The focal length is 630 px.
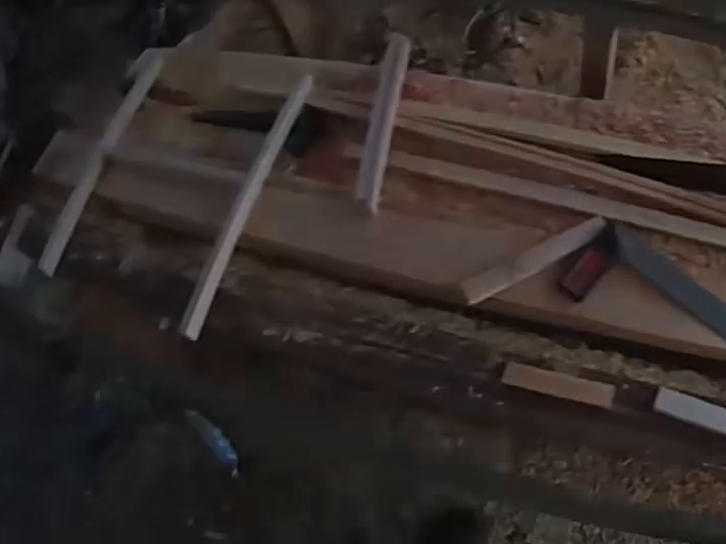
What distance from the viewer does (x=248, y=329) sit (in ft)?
3.08

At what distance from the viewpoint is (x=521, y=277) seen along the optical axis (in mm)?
816

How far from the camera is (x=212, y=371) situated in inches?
55.74

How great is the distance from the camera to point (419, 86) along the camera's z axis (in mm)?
1051

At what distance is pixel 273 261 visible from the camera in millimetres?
961

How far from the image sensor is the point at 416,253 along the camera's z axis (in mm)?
885

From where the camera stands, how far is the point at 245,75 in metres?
1.12

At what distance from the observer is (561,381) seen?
0.76 metres

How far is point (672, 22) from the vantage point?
1.13m
